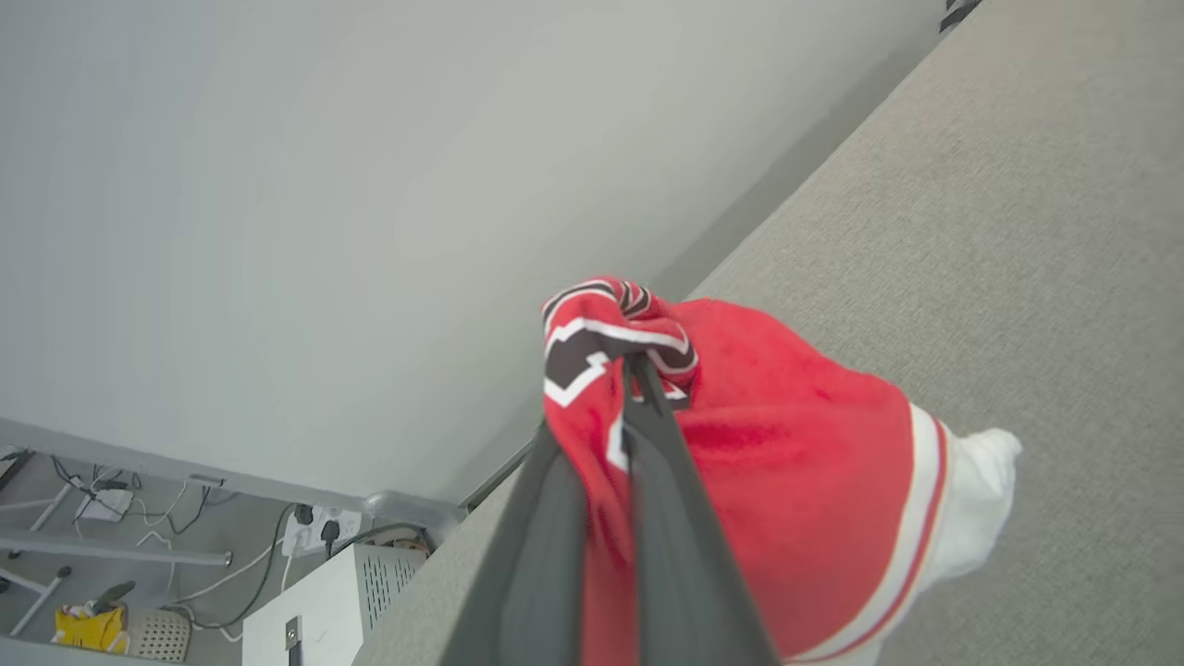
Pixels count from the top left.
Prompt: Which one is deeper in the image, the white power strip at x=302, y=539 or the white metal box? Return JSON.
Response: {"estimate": "white power strip"}

